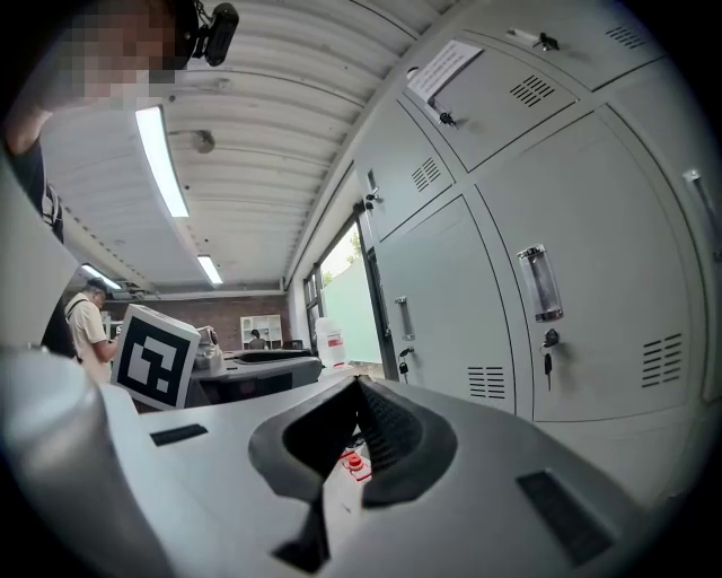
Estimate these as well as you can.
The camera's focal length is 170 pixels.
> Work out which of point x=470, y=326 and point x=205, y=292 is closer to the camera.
point x=470, y=326
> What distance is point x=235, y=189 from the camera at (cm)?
around 147.2 cm
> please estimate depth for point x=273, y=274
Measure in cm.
around 372.6 cm
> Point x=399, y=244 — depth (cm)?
around 42.2 cm
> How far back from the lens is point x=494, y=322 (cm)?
around 23.8 cm
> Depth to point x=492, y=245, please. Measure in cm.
around 23.7 cm
